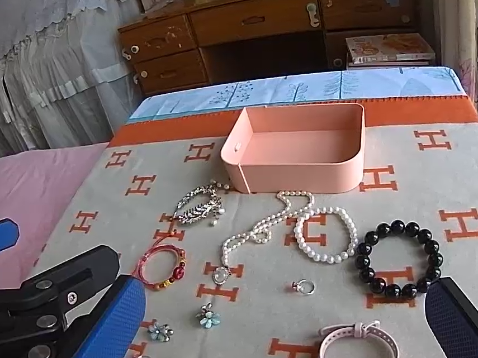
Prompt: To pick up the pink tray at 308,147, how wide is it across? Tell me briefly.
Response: Somewhere near 18.8 cm.

